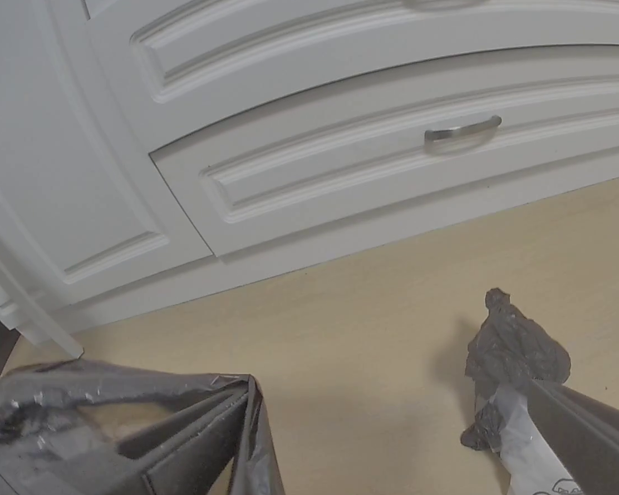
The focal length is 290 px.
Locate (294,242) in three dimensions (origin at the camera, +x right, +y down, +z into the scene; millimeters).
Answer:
(-23, -7, 460)

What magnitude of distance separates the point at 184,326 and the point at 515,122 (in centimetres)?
61.7

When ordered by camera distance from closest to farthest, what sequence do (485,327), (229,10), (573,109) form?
(485,327) → (229,10) → (573,109)

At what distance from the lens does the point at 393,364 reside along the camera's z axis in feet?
1.006

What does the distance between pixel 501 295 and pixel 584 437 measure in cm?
19.2

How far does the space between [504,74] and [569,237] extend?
25.9 cm

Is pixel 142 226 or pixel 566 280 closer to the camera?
pixel 566 280

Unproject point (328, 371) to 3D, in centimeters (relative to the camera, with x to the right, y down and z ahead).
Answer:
(1.8, 14.8, 33.5)

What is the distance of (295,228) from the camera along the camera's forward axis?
1.416ft

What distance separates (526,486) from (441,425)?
0.103 m

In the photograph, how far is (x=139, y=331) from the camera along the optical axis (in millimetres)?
547

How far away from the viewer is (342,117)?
0.328 meters

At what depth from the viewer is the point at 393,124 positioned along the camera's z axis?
33.2 cm

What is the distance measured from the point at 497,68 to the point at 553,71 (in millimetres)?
91

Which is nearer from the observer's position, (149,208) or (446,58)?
(446,58)

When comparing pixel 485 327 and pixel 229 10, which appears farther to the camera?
pixel 229 10

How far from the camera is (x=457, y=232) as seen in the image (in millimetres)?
418

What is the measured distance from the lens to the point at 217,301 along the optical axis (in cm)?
51.9

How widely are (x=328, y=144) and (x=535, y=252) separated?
1.072ft

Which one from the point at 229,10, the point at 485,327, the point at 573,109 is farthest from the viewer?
the point at 573,109

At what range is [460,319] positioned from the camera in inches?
12.19

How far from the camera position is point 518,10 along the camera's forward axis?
211 mm

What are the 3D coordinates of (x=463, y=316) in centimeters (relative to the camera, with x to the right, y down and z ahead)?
(18.3, 8.6, 31.0)
